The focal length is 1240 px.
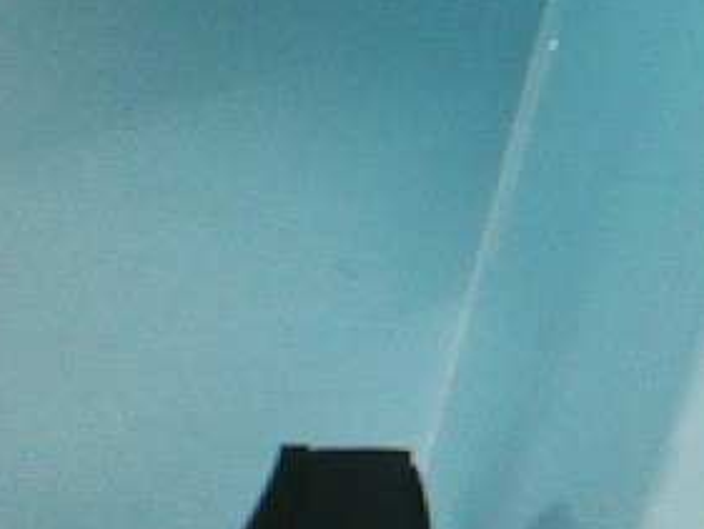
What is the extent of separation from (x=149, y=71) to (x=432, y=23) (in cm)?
3.9

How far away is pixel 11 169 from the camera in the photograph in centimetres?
17.1

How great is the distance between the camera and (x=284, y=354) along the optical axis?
17.8 cm

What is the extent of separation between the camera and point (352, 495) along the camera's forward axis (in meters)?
0.102

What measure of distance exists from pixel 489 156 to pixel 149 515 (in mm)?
70

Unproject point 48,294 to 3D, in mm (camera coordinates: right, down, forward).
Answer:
(-41, 4, 175)

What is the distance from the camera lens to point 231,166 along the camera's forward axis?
172 millimetres

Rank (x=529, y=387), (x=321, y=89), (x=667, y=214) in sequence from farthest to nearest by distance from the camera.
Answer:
(x=321, y=89)
(x=529, y=387)
(x=667, y=214)

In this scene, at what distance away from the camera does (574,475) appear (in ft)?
0.306

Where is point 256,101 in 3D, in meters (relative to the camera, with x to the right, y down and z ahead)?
(-0.013, -0.022, 0.170)

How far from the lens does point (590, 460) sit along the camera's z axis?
0.297ft

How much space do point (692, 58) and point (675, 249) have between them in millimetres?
20

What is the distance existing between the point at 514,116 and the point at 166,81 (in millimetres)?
50

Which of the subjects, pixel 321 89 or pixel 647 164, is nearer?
pixel 647 164

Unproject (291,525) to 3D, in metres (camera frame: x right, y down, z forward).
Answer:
(-0.005, 0.020, 0.100)

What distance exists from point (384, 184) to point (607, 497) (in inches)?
3.81

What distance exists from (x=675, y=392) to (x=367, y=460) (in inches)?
1.54

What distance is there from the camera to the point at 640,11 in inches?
4.78

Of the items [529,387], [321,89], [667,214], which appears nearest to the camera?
[667,214]

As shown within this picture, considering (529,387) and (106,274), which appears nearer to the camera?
(529,387)

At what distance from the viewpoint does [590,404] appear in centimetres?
9.7

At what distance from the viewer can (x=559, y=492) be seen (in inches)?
3.77

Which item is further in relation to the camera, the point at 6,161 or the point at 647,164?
the point at 6,161
